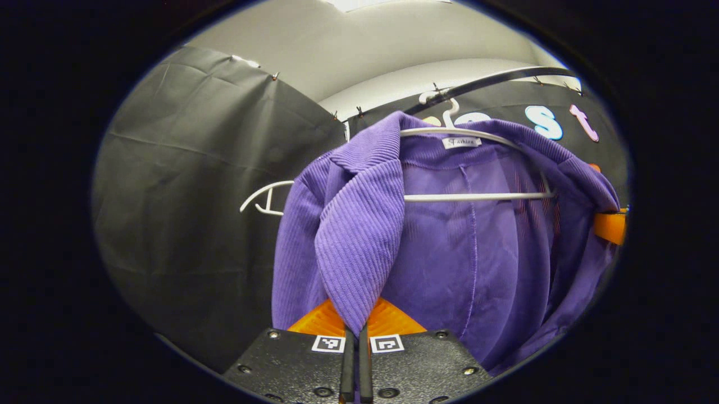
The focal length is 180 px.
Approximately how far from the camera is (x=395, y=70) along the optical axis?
1.406 metres

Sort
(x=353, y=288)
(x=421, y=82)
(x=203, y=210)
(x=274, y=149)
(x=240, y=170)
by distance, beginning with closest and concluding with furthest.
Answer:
(x=353, y=288) < (x=203, y=210) < (x=240, y=170) < (x=274, y=149) < (x=421, y=82)

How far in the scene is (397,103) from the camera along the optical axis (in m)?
0.876

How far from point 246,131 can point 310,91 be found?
1.717m

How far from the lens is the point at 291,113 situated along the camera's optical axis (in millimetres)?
704

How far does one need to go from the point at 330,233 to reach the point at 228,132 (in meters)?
0.601

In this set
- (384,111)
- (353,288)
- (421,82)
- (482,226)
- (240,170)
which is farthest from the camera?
(421,82)

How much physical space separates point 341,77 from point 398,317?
220.5cm

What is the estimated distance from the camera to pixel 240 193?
18.66 inches

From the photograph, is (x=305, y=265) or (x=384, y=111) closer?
(x=305, y=265)

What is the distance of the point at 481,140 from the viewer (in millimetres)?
163

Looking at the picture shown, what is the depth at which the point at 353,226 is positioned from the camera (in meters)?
0.108

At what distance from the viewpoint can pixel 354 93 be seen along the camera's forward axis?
1675mm

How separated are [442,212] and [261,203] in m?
0.553

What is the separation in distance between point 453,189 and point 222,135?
2.086 feet

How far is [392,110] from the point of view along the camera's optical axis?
89.0cm

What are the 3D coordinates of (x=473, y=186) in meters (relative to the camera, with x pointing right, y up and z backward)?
(0.125, 0.023, -0.165)

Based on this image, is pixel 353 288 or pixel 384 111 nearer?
pixel 353 288

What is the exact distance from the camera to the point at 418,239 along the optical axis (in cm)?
16.6

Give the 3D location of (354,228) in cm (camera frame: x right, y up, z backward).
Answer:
(-0.2, -1.6, -10.8)

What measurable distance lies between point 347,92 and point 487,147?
2.146 meters

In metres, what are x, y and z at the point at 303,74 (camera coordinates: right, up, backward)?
(-0.584, 1.570, -1.360)

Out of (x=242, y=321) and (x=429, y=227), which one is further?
(x=242, y=321)
